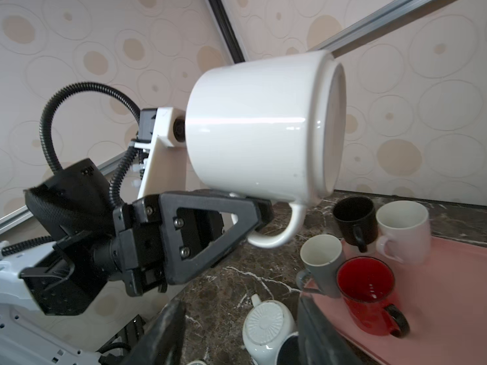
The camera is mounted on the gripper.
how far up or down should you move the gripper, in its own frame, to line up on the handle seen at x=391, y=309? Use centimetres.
down by 20.5
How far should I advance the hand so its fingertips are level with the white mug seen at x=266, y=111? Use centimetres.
5.4
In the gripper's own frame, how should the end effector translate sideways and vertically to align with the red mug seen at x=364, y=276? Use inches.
right by 8.9 / down by 9.2
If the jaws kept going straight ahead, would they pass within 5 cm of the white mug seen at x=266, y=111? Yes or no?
No
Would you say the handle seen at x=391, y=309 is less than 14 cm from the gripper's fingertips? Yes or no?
No
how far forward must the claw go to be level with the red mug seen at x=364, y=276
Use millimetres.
231
